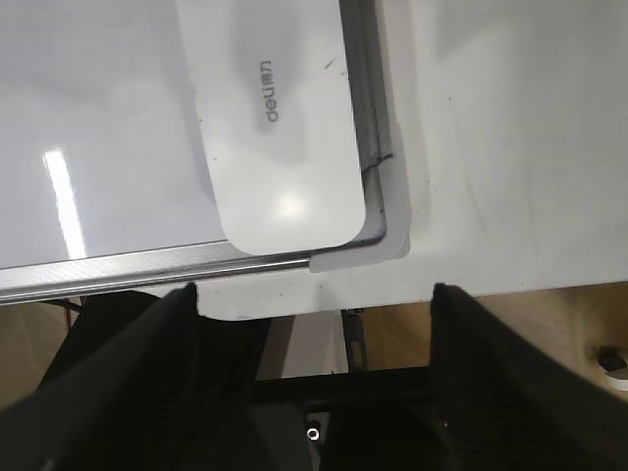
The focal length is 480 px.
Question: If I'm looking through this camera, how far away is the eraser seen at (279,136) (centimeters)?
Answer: 18.8 cm.

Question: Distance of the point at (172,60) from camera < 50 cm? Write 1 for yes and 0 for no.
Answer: 1

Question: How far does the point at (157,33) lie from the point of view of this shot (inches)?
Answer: 8.5 in.

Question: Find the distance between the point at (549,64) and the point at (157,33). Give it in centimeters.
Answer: 17.4 cm.

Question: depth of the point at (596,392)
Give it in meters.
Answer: 0.074 m.

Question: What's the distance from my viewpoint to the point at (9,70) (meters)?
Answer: 0.224 m.

